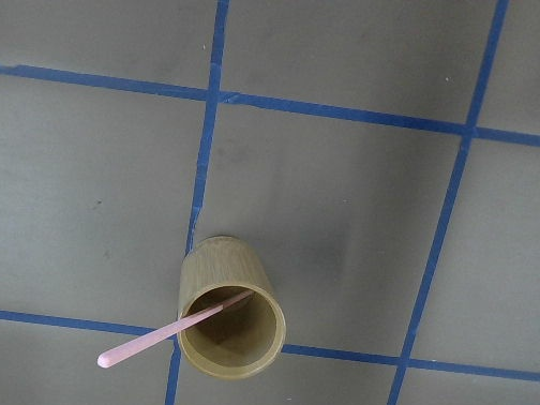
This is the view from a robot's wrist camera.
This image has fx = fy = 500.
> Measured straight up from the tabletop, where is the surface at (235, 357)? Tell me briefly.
The surface at (235, 357) is 10.7cm above the tabletop.
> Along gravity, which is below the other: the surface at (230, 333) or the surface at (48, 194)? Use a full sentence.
Of the surface at (230, 333) and the surface at (48, 194), the surface at (48, 194) is lower.
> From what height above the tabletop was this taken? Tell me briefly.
The lens's height over the tabletop is 47.1cm.
